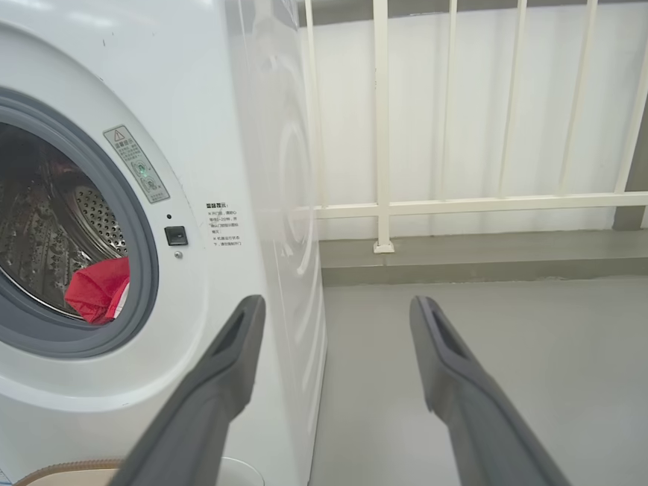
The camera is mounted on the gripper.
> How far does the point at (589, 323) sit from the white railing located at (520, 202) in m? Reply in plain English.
As the crow flies, the white railing located at (520, 202) to the point at (589, 323) is 0.469m.
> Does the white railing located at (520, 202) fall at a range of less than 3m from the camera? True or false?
True.
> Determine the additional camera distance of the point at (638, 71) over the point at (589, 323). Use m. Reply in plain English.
Seen from the camera, the point at (638, 71) lies further off than the point at (589, 323) by about 0.225m.
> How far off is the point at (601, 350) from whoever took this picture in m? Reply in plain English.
Relative to the camera, the point at (601, 350) sits at a depth of 0.859m.
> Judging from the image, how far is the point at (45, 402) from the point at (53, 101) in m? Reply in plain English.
The point at (45, 402) and the point at (53, 101) are 0.421m apart.
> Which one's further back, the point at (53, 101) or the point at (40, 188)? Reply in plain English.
Between the point at (40, 188) and the point at (53, 101), the one that lies farther from the camera is the point at (40, 188).
